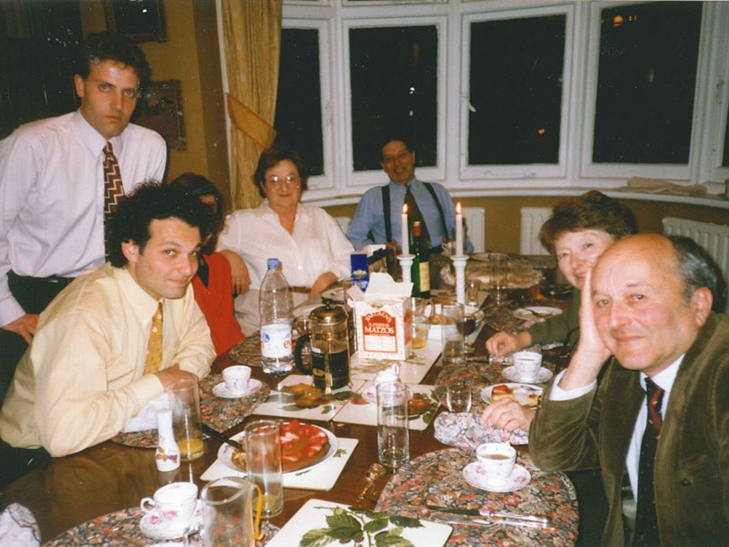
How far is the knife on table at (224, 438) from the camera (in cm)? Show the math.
Endpoints: (201, 427), (244, 450)
Actual size ≈ 11.7 cm
Size in the image = sqrt((244 - 201)^2 + (450 - 427)^2) = 49 px
Focal length ≈ 560 px
Distance from the camera = focal length * actual size / size in the image = 560 * 11.7 / 49 = 133.7 cm
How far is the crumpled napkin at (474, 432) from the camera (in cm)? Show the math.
Endpoints: (433, 432), (527, 432)
Actual size ≈ 23.1 cm
Size in the image = 527 - 433 = 94 px
Distance from the camera = focal length * actual size / size in the image = 560 * 23.1 / 94 = 137.6 cm
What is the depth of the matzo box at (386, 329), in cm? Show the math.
Endpoints: (382, 300), (382, 360)
Actual size ≈ 20.1 cm
Size in the image = 360 - 300 = 60 px
Distance from the camera = focal length * actual size / size in the image = 560 * 20.1 / 60 = 187.6 cm
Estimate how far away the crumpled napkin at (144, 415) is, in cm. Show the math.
Endpoints: (123, 433), (166, 393)
Actual size ≈ 15.2 cm
Size in the image = sqrt((166 - 123)^2 + (433 - 393)^2) = 59 px
Distance from the camera = focal length * actual size / size in the image = 560 * 15.2 / 59 = 144.3 cm
